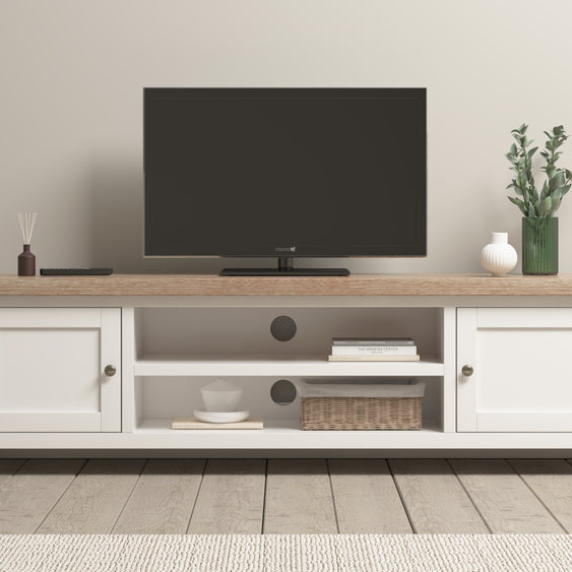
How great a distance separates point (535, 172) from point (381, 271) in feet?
2.09

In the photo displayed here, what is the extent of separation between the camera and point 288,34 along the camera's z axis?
10.4ft

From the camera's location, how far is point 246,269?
3044 millimetres

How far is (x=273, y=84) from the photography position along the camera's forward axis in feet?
10.4

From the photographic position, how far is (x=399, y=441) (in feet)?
9.50

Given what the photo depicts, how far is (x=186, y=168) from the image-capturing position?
118 inches

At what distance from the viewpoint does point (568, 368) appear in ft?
9.46

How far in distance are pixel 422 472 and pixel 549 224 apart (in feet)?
2.96

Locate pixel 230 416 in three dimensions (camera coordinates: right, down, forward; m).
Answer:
(-0.18, 0.41, 2.94)

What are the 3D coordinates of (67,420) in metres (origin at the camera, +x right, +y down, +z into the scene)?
(-0.68, 0.42, 2.89)

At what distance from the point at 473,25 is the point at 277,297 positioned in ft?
3.92

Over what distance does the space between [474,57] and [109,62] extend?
1272 mm

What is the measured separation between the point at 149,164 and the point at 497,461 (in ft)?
5.00

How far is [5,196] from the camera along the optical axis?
127 inches

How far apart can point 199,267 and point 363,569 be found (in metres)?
1.42

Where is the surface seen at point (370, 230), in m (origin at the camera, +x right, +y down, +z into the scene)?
(0.28, -0.18, 3.01)

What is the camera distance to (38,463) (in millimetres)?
3109

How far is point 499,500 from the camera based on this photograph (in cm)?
266
